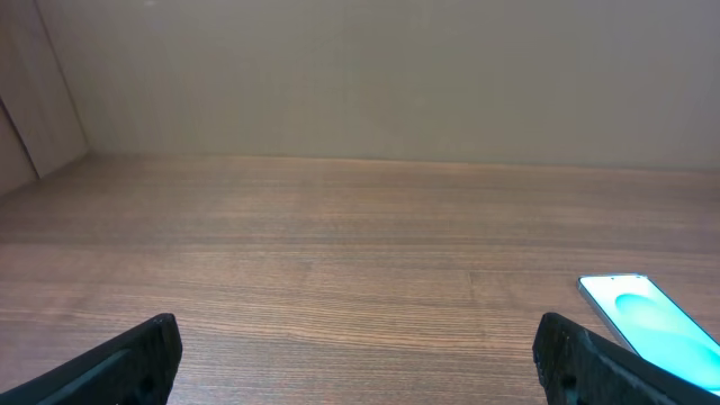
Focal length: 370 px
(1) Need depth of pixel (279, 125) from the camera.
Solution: about 624 millimeters
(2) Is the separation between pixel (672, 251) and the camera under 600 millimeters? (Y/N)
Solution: Y
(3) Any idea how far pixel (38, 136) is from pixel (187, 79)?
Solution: about 244 millimeters
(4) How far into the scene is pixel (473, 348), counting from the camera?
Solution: about 293 millimeters
